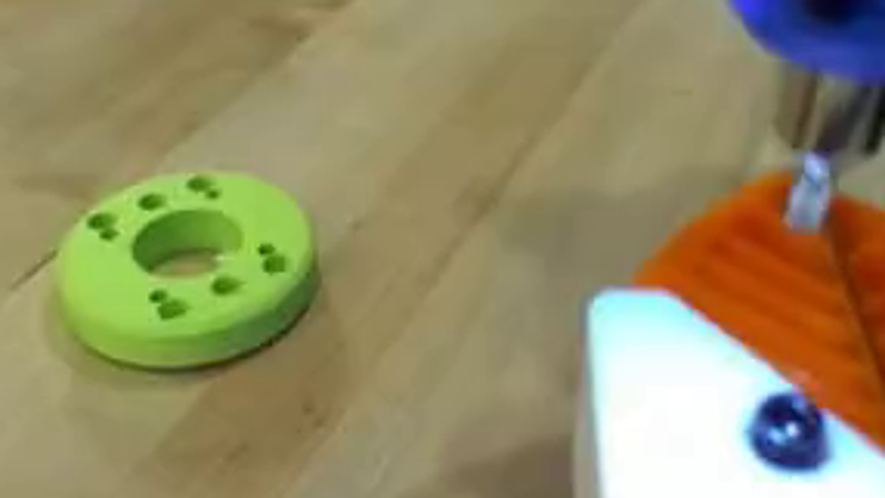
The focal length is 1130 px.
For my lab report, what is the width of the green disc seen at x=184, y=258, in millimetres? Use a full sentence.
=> The green disc seen at x=184, y=258 measures 87 mm across.
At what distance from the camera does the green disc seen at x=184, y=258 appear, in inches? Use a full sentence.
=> The depth of the green disc seen at x=184, y=258 is 16.4 in.
